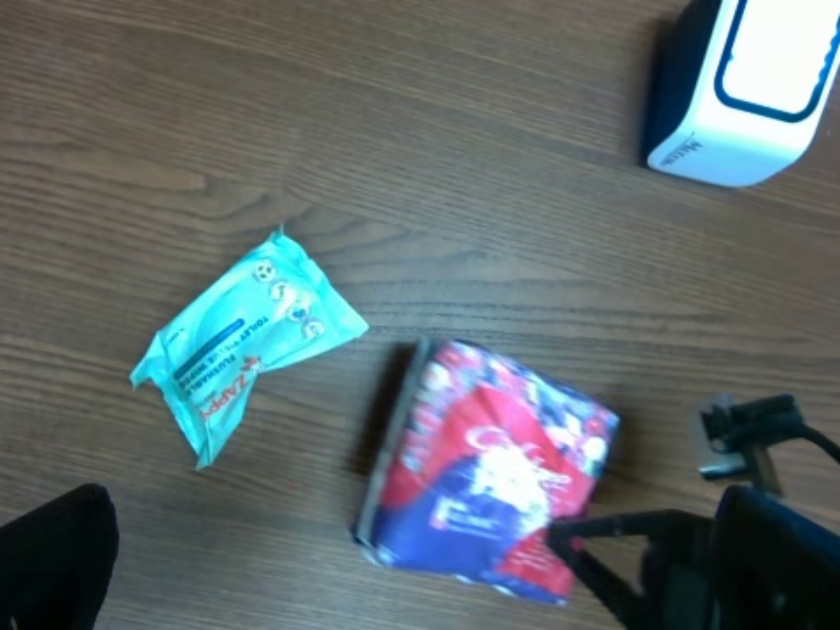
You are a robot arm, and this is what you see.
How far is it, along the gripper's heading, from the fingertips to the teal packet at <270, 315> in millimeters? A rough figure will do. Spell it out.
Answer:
two hundred twenty-four millimetres
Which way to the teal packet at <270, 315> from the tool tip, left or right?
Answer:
left
